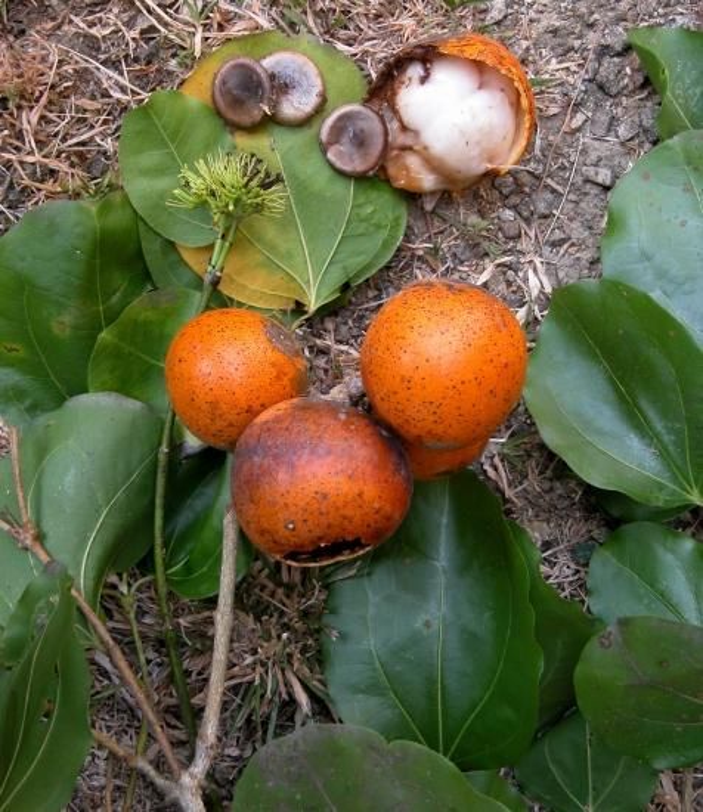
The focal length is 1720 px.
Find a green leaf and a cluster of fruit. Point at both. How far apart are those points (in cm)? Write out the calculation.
Green leaf: at (439, 632), depth ≈ 58.2 cm
Cluster of fruit: at (340, 445), depth ≈ 51.2 cm
Offset across the image ≈ 7.3 cm
Depth offset = 58.2 − 51.2 = 7.0 cm
Distance = √(offset across the image² + depth offset²) = √(7.3² + 7.0²) = 10.1 cm
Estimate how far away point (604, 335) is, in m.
0.592
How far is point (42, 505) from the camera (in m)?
0.578
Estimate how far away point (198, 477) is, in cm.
60.0
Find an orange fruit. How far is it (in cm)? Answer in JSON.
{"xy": [318, 482], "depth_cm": 50.7}
